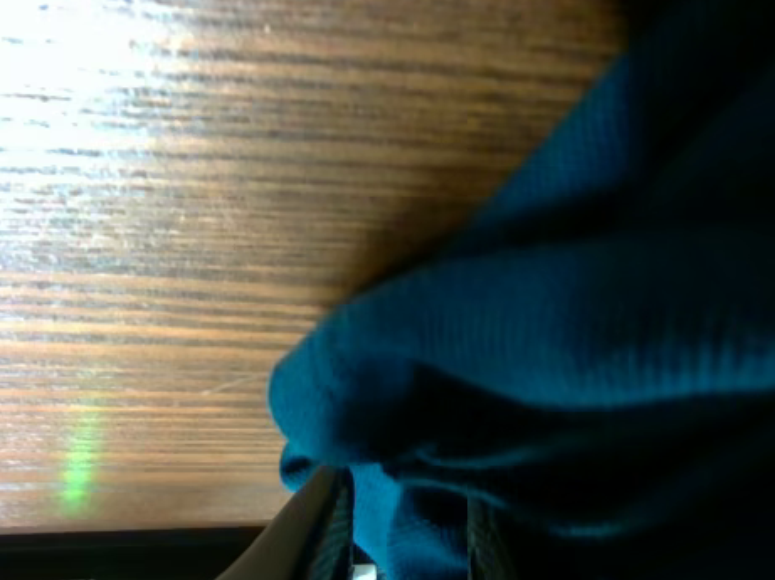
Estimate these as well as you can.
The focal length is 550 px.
Question: What does the arm have to do, in the gripper's frame, to bring its fingertips to the dark blue fabric at (646, 370)?
a) left 3.0 cm, up 3.3 cm and back 1.4 cm
b) right 3.0 cm, down 3.3 cm and back 1.4 cm
c) right 3.0 cm, up 3.3 cm and back 1.4 cm
d) left 3.0 cm, down 3.3 cm and back 1.4 cm
Answer: c

